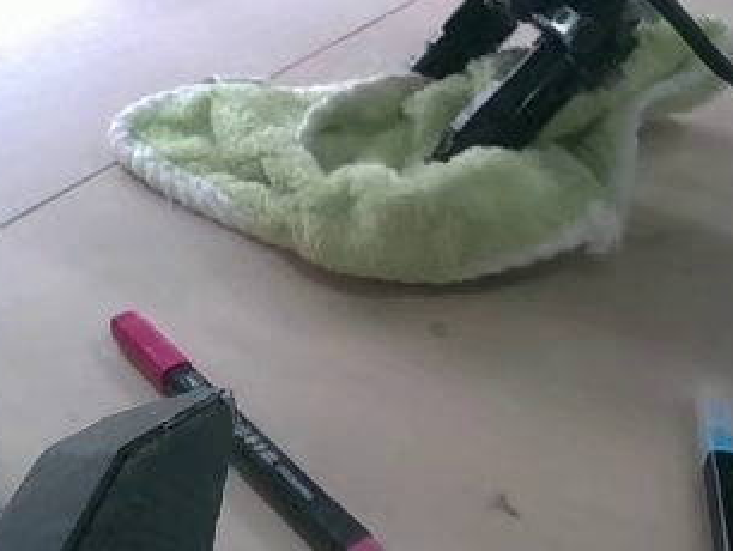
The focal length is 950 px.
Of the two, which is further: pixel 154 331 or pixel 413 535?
pixel 154 331

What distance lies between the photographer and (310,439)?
24.7cm

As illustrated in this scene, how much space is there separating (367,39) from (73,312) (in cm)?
24.8

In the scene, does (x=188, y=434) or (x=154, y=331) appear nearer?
(x=188, y=434)

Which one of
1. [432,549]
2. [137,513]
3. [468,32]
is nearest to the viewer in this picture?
[137,513]

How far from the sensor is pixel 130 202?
342mm

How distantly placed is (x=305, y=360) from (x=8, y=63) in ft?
0.78

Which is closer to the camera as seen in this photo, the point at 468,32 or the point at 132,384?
the point at 132,384

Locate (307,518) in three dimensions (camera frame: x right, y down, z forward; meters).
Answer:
(-0.013, 0.057, 0.219)

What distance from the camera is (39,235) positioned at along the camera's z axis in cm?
32.2

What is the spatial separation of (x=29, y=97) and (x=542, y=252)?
0.22m

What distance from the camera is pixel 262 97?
0.39 meters

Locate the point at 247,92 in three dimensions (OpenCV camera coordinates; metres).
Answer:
(-0.046, -0.072, 0.392)

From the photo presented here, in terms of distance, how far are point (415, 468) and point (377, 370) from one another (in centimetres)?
3.9

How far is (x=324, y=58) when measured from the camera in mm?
456

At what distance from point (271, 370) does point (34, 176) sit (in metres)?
0.14

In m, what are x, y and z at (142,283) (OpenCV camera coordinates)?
(-0.068, 0.003, 0.301)

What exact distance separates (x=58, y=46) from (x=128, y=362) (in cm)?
23.2

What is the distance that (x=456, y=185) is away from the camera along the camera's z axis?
0.987 ft

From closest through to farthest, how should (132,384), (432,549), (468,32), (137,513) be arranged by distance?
(137,513) → (432,549) → (132,384) → (468,32)

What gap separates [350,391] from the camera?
0.26m

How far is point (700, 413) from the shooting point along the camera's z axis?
10.17 inches

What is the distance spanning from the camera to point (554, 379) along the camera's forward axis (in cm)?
27.0
